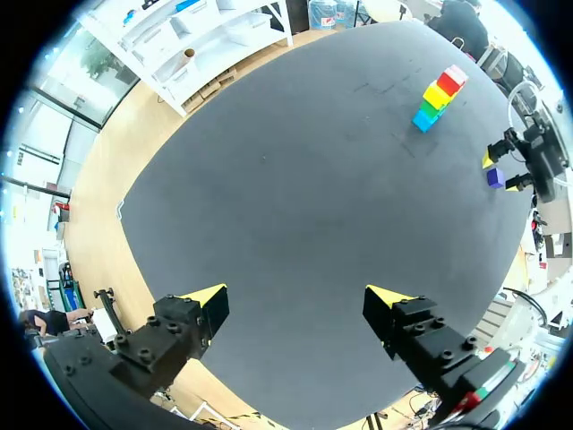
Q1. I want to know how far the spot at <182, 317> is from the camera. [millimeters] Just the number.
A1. 61

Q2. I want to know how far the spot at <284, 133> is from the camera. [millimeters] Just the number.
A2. 265

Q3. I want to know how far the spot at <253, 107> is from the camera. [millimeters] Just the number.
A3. 277

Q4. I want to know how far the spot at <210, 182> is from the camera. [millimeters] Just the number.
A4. 270

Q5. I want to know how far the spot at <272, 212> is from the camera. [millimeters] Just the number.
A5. 254

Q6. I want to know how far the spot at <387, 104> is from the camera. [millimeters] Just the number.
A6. 253

